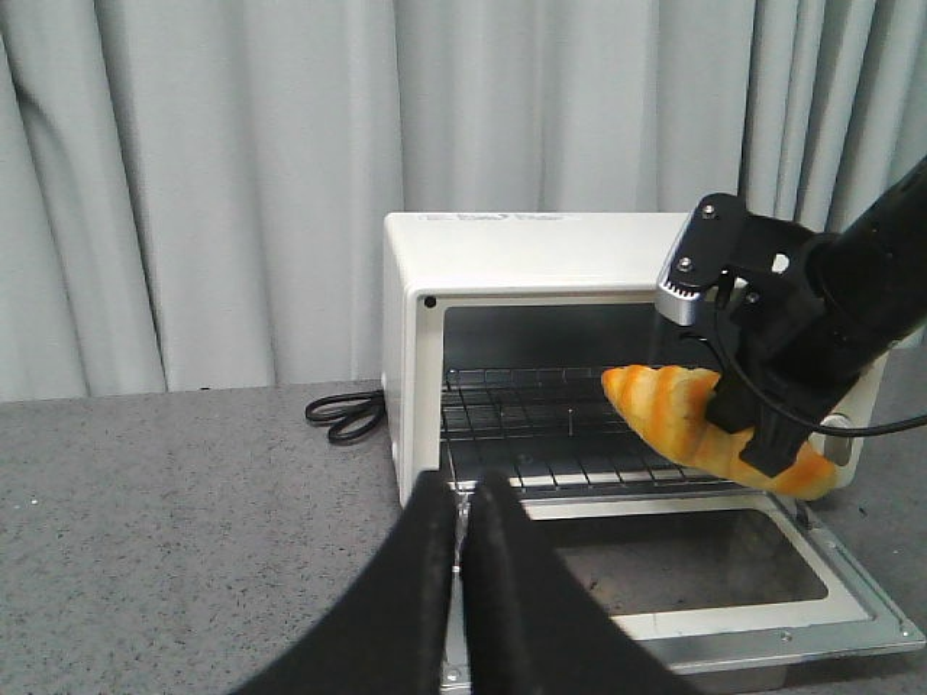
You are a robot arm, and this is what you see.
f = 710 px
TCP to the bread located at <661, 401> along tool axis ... 12.4 in
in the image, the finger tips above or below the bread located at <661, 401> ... Below
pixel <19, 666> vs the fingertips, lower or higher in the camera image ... Lower
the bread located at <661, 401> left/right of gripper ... Right
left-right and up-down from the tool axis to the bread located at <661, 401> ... Right by 5.2 in, down by 5.5 in
